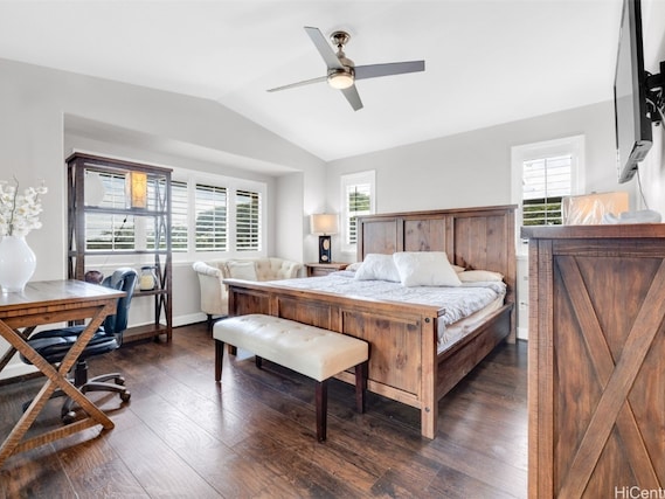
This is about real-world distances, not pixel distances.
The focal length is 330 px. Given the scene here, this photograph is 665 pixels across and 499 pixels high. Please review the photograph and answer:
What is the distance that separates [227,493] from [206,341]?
2473 millimetres

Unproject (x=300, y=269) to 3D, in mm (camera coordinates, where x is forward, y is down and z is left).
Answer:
(5144, 315, 489)

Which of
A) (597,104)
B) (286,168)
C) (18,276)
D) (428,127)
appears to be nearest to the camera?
(18,276)

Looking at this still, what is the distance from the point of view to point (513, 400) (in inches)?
91.1

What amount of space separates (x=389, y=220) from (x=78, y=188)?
143 inches

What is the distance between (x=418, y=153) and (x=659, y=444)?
4110mm

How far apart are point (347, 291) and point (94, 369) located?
237 centimetres

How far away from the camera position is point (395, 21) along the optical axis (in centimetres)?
258

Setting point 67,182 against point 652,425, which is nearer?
point 652,425

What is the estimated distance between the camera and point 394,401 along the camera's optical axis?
2.34m

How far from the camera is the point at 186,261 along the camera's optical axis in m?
4.58

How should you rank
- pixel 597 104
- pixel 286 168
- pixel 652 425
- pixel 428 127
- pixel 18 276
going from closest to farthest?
pixel 652 425 → pixel 18 276 → pixel 597 104 → pixel 428 127 → pixel 286 168

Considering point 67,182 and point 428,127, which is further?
point 428,127

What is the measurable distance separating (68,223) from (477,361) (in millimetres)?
4165

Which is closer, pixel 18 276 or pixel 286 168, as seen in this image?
pixel 18 276

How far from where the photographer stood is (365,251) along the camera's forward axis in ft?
16.3

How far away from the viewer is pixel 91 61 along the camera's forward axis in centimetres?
291

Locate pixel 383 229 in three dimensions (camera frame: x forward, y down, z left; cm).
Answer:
(476, -29, -76)

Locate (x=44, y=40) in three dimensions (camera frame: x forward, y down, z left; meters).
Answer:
(2.57, -1.63, 2.23)

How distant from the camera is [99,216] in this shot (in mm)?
3805

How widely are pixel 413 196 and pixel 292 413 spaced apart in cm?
332

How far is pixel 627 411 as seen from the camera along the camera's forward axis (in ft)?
2.88

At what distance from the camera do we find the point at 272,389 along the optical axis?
2508 mm
